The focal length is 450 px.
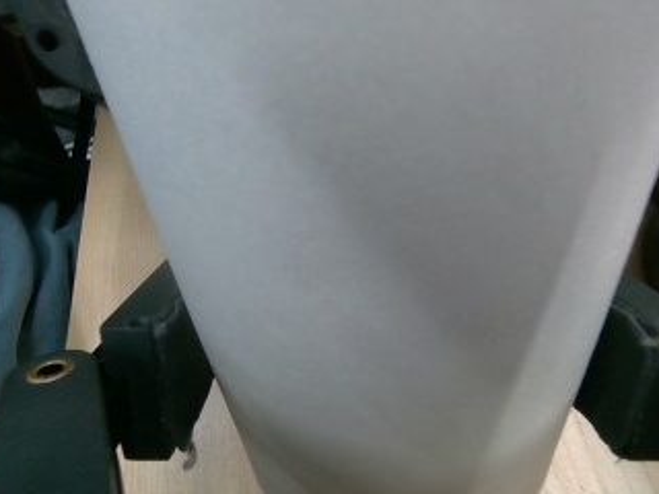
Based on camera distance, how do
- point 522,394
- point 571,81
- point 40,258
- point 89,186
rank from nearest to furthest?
point 571,81, point 522,394, point 40,258, point 89,186

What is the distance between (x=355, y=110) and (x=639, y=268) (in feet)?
0.65

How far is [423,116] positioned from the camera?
3.7cm

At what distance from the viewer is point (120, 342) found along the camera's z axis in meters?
0.07

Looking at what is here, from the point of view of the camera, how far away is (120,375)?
0.07 metres

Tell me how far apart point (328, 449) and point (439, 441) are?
16mm

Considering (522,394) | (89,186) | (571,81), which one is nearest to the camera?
(571,81)

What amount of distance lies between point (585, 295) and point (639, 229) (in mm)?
177

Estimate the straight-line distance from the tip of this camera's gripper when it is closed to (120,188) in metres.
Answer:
0.21

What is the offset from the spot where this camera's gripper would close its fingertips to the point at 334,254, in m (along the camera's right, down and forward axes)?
(-0.012, -0.008, -0.066)

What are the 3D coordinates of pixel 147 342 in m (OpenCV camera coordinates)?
(-0.027, 0.014, 0.067)

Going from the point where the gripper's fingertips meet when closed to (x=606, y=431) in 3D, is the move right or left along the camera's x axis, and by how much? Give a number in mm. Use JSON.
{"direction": "right", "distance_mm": 35}

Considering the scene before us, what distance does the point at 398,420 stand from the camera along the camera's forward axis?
0.06 meters

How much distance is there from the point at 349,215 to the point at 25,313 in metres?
0.25

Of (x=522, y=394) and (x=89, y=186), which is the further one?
(x=89, y=186)

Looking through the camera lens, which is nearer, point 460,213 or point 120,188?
point 460,213

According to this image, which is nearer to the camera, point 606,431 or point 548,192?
point 548,192

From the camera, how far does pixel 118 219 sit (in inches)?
10.15

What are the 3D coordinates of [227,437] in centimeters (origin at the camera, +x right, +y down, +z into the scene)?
(-4.1, 7.8, 18.2)

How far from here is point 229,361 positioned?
66 mm

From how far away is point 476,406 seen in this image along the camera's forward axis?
0.06 metres

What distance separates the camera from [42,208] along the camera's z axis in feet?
0.93

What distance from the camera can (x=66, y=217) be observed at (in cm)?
28.8

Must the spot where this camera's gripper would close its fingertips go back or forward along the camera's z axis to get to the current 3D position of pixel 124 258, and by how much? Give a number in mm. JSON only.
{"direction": "forward", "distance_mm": 130}

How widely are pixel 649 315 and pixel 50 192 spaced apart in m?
0.32

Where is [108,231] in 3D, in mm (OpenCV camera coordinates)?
(-125, -9, 254)

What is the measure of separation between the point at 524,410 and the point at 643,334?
2.3 cm
